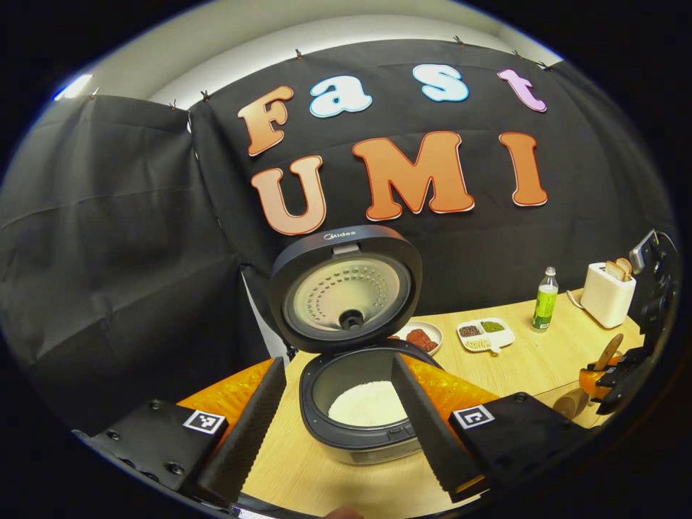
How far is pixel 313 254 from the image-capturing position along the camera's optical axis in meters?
0.259

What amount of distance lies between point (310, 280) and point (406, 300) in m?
0.168

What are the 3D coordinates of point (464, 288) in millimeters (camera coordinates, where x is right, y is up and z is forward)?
(419, -114, 731)

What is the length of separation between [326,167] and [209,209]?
21.95 inches

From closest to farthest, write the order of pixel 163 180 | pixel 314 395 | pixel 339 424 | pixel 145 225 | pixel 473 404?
1. pixel 473 404
2. pixel 339 424
3. pixel 314 395
4. pixel 145 225
5. pixel 163 180

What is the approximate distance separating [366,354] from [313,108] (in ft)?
2.921

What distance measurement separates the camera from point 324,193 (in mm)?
760

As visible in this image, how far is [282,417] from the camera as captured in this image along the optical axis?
14.77 inches

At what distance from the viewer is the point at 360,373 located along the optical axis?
0.403m

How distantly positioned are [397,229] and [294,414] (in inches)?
26.03

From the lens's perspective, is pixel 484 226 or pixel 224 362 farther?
pixel 224 362

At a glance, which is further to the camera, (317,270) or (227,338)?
(227,338)

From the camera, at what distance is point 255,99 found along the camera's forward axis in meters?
0.707

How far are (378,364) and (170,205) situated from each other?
35.35 inches

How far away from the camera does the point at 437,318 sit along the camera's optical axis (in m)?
0.724

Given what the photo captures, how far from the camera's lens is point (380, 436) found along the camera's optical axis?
0.196 metres

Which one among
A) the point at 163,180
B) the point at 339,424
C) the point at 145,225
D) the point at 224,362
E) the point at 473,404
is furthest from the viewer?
the point at 224,362

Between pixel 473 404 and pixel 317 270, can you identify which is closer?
pixel 473 404

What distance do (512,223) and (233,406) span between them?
2.724 ft

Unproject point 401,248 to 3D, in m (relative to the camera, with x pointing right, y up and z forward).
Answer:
(0.069, 0.016, 0.281)

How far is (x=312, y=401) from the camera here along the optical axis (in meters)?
0.279

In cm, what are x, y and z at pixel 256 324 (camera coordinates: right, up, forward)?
(-45.2, -37.2, 106.3)

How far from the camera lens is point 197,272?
2.404 feet
